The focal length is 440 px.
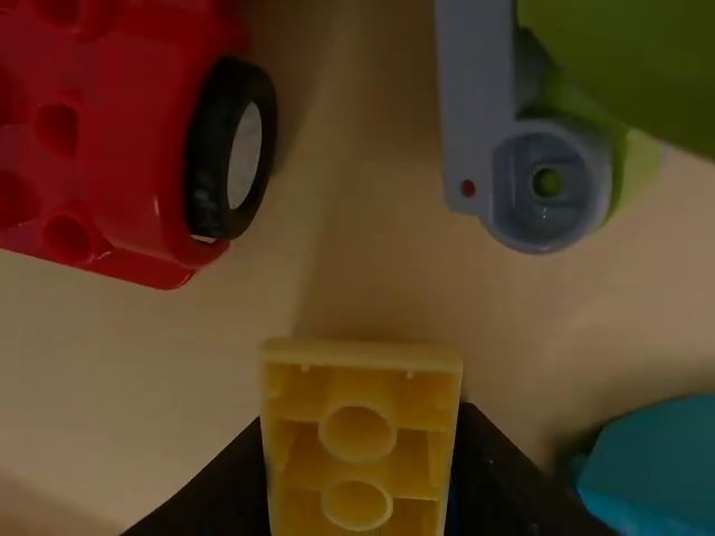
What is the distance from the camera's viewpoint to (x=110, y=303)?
9.6 centimetres

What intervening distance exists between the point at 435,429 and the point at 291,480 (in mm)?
28

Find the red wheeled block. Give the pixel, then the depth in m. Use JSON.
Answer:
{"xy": [123, 145], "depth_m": 0.052}

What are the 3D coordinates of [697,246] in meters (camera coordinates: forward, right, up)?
(0.081, 0.062, 0.005)

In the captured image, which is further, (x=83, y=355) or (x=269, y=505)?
(x=83, y=355)

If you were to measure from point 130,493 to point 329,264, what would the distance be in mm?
88

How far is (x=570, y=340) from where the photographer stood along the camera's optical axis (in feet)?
0.294

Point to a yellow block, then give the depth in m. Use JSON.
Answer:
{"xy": [360, 441], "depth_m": 0.076}

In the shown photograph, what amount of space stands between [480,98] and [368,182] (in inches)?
1.39

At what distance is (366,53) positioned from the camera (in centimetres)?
7.4

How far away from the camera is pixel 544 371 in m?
0.093

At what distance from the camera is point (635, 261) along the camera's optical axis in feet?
0.272

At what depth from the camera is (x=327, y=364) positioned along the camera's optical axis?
73mm

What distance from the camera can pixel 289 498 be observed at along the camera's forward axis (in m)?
0.080

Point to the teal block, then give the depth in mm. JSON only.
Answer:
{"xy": [654, 463], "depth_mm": 80}

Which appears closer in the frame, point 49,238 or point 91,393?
point 49,238

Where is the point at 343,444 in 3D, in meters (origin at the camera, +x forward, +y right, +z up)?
(0.075, -0.004, -0.030)

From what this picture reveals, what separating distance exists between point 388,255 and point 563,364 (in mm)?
44

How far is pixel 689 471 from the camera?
0.250 ft
